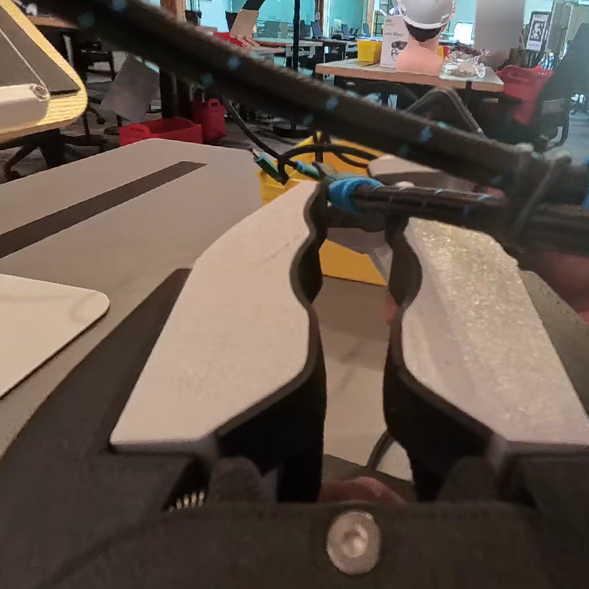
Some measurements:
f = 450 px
Question: the depth at the surface at (x=271, y=286)? Report lengths in metres. A rough figure will do.
Answer: 0.09

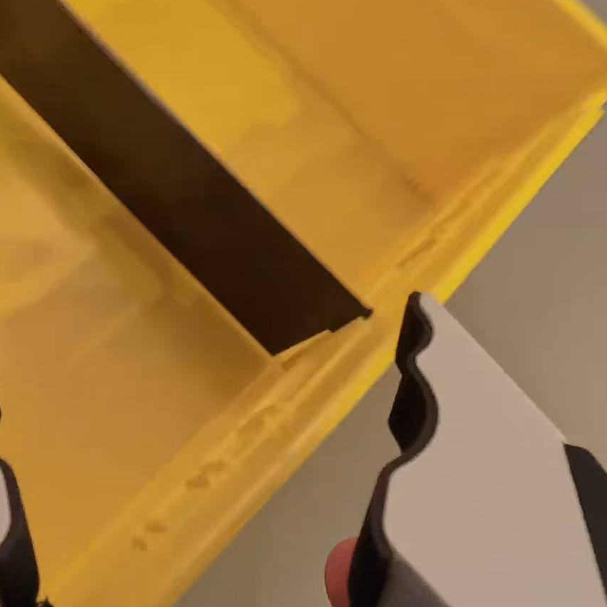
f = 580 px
Question: the depth at the surface at (x=195, y=211)? Report lengths in metres. A rough figure will do.
Answer: 0.21

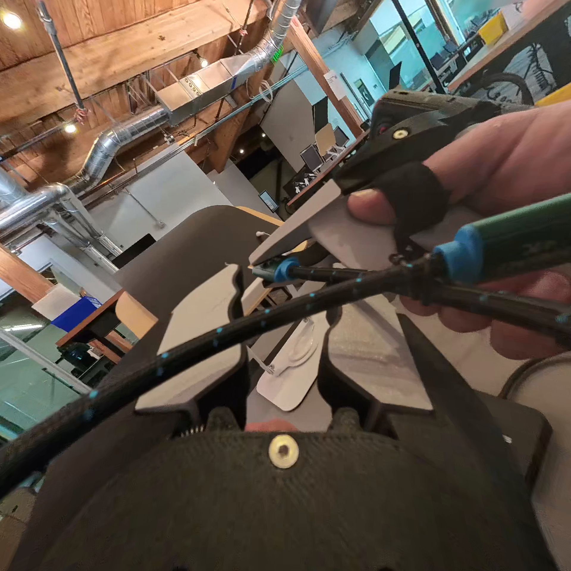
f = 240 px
Question: the depth at the surface at (x=3, y=176)? Report lengths in metres. A rough figure will do.
Answer: 2.10

